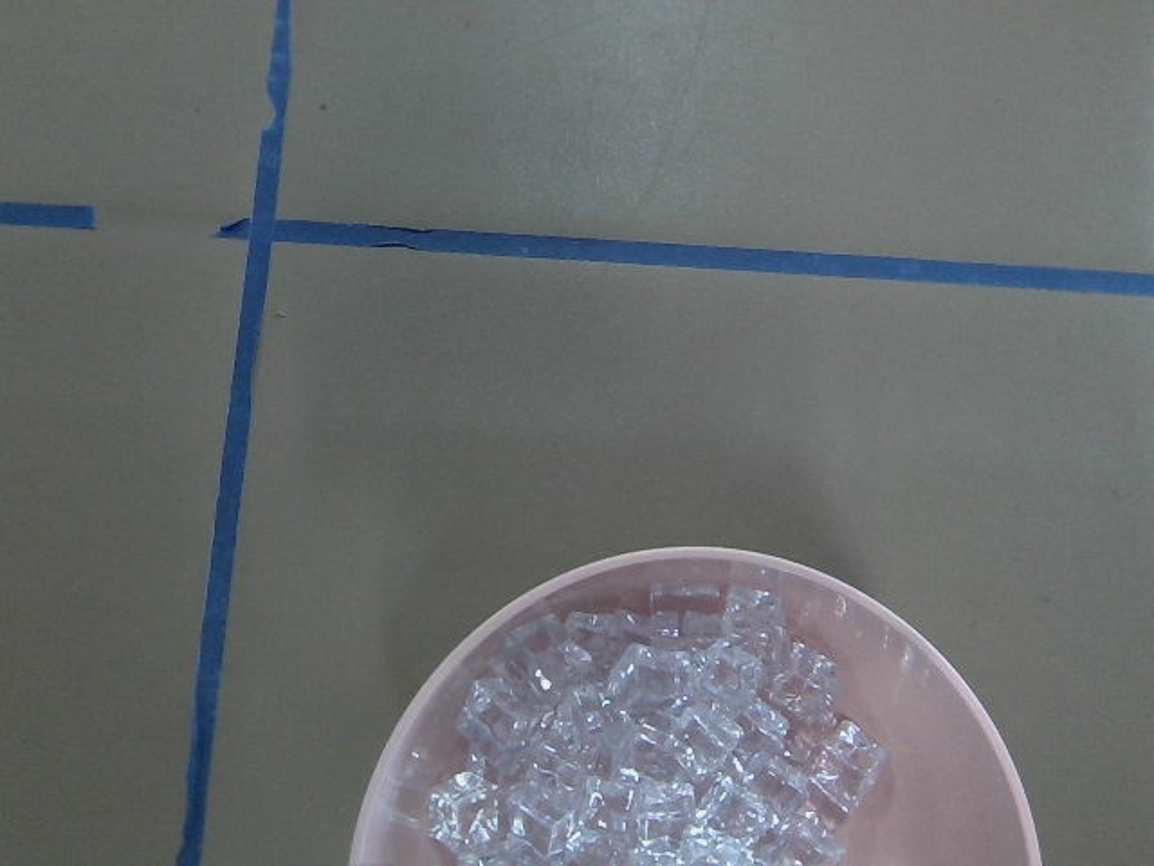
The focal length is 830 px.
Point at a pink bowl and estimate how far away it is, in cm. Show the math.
Position in the image: (972, 760)
Opposite edges: (408, 707), (981, 707)
Apparent size = 981 − 408 = 573 px
Actual size ≈ 17.1 cm
Depth = focal length × actual size ÷ apparent size = 830 × 17.1 ÷ 573 = 24.8 cm
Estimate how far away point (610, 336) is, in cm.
36.2
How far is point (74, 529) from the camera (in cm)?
34.6
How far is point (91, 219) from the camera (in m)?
0.36
